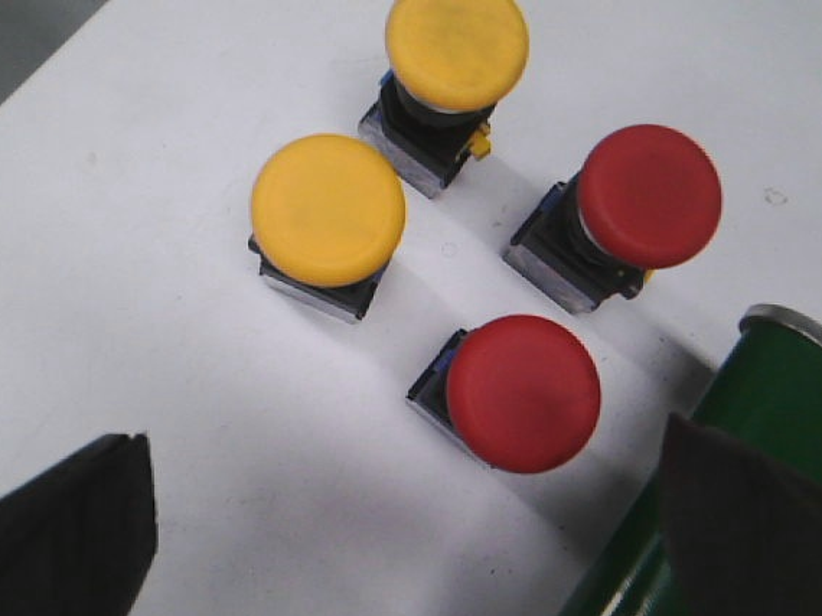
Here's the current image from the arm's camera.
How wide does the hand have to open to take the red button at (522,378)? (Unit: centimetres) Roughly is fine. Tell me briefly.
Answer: The width of the red button at (522,378) is 4 cm.
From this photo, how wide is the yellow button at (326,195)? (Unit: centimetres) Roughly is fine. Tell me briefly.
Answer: The width of the yellow button at (326,195) is 4 cm.
